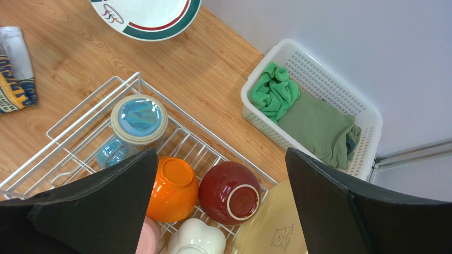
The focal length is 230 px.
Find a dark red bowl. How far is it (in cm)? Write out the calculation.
Pixel: (229, 193)
Edge pixels: (212, 219), (246, 167)
Size in pixels = √((246 − 212)² + (219 − 167)²) = 62 px
True size ≈ 10.6 cm
Depth = focal length × true size ÷ size in pixels = 230 × 10.6 ÷ 62 = 39.3 cm
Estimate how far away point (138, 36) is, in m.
0.404
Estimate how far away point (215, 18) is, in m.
0.689
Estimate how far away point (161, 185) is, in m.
0.344
